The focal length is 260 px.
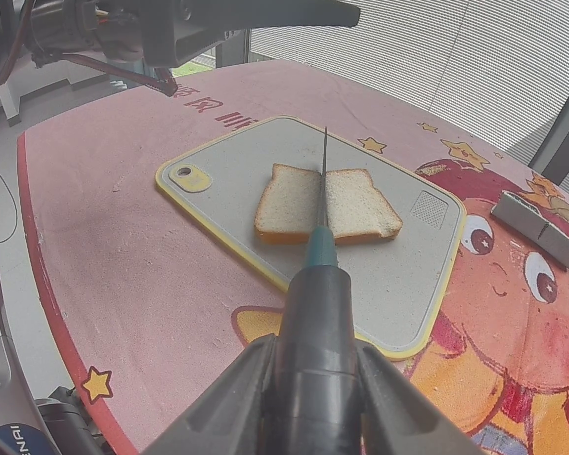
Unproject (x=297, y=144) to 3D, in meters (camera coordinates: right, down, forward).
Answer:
(0.013, -0.092, 0.279)

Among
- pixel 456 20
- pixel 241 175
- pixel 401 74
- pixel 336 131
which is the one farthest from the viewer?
pixel 401 74

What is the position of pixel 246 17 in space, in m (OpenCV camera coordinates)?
(-0.022, -0.105, 0.106)

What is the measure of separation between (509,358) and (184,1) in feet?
0.92

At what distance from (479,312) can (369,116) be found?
318 millimetres

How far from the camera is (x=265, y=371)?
0.242ft

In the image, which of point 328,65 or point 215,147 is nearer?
point 215,147

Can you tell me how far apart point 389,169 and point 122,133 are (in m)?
0.32

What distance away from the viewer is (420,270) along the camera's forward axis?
0.18 meters

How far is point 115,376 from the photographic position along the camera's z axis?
0.12 metres

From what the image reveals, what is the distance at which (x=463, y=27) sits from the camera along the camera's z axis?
0.54 meters

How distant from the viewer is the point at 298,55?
1.04m

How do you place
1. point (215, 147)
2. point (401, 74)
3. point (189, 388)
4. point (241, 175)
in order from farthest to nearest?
1. point (401, 74)
2. point (215, 147)
3. point (241, 175)
4. point (189, 388)

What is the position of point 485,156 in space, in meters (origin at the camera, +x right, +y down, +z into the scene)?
(0.319, -0.110, 0.330)

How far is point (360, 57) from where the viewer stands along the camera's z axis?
854 millimetres

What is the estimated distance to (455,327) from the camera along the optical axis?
0.15m

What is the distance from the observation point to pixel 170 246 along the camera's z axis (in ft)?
0.59

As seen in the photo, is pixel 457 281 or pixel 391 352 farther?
pixel 457 281

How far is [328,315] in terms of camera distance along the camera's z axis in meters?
0.08

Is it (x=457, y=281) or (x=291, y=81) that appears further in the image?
(x=291, y=81)

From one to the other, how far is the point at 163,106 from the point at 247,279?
0.30 meters

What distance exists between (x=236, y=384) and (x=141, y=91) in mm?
465

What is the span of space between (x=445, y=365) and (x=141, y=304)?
0.19m
